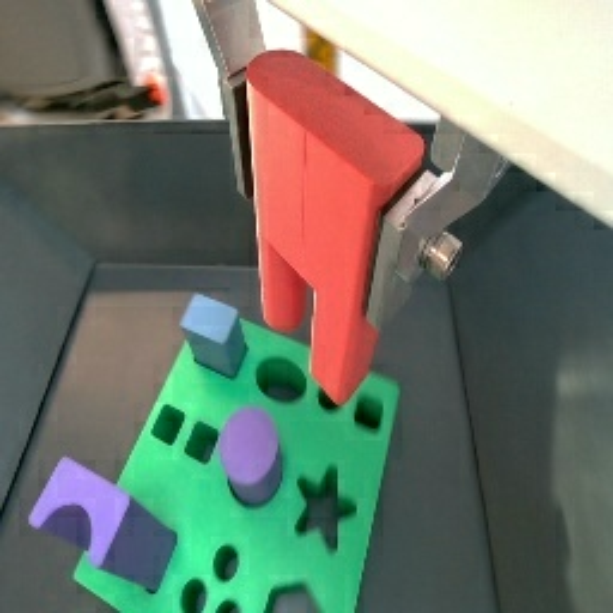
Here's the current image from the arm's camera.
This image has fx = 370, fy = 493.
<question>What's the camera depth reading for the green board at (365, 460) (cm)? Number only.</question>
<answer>35</answer>
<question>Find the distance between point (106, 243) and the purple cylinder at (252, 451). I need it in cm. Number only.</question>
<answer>35</answer>
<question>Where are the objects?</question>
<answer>In a dark grey bin</answer>
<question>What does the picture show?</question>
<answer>A gripper holding a red two-pronged block over a green board with shaped holes and a few blue and purple pieces.</answer>
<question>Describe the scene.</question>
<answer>A metal gripper holds a red block with two prongs above a green board with holes of various shapes. A blue block and a purple cylinder stand on the board, and a purple block with a curved notch rests at its left edge. They are all in a dark grey bin.</answer>
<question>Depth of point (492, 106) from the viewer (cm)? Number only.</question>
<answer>6</answer>
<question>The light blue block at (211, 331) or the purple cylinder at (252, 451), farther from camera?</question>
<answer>light blue block</answer>
